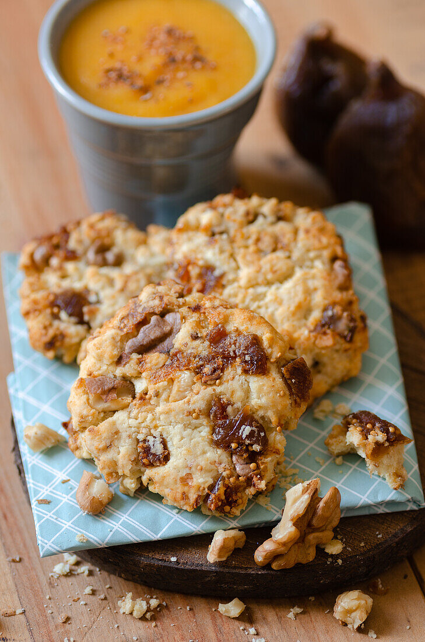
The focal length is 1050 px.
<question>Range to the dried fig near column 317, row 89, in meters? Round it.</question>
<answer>0.36 m.</answer>
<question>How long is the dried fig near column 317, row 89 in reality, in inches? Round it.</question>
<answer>2 in.</answer>
